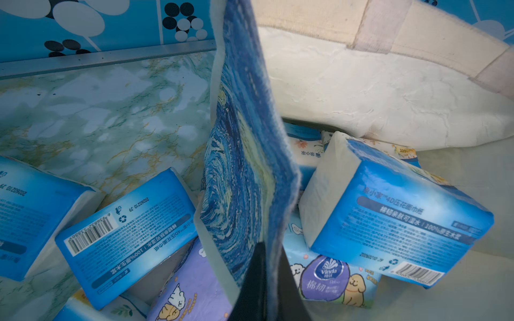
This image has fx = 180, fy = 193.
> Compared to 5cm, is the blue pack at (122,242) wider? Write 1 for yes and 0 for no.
1
